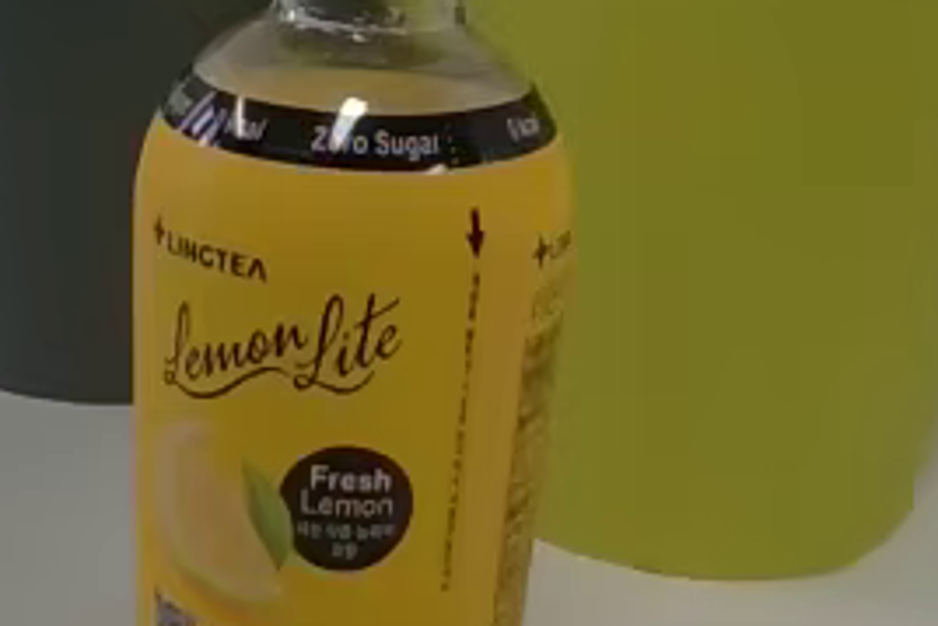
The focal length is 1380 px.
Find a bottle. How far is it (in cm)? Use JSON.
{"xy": [355, 267], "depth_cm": 17.1}
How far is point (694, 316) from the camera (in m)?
0.347
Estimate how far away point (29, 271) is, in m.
0.433
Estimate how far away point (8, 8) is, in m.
0.389
